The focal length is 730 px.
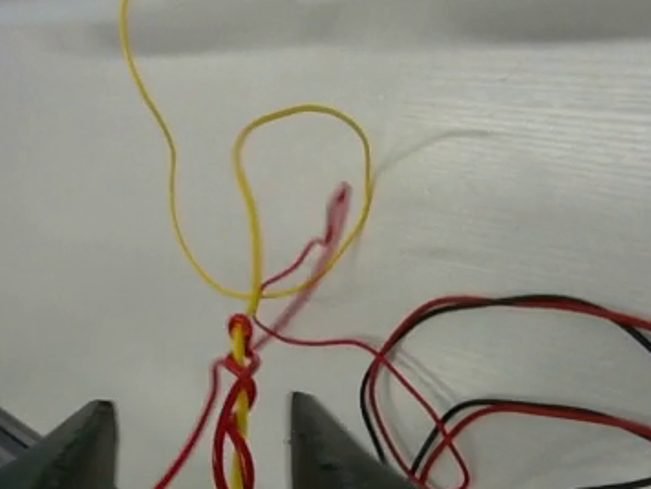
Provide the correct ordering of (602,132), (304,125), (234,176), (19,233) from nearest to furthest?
(602,132), (304,125), (234,176), (19,233)

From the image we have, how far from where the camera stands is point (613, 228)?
334mm

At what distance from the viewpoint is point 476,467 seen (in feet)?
1.24

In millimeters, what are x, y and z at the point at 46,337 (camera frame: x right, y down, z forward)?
(-253, 84, 626)

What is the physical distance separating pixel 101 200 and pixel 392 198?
0.874ft

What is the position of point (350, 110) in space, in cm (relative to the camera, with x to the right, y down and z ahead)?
(1.2, -7.3, 41.6)

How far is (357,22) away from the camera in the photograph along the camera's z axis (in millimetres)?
411

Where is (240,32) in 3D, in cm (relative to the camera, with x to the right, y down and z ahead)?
(-5.4, -13.2, 46.4)

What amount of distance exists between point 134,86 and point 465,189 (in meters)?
0.28

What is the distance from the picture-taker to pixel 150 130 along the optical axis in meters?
0.52

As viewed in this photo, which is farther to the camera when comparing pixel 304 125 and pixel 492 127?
pixel 304 125

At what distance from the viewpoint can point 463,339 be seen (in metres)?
0.38

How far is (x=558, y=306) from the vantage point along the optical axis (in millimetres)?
349

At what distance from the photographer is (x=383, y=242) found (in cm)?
40.6

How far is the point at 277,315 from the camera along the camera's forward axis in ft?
1.50

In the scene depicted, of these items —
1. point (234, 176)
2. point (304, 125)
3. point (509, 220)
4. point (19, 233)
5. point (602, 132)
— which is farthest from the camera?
point (19, 233)

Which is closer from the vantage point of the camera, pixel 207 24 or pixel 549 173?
pixel 549 173

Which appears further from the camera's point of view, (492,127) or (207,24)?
(207,24)

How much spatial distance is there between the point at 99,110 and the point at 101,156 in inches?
1.38

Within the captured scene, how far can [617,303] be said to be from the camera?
334 millimetres

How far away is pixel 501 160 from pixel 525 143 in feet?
0.04

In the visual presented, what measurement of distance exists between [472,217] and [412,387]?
97 mm

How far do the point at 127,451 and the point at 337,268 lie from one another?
0.865 feet
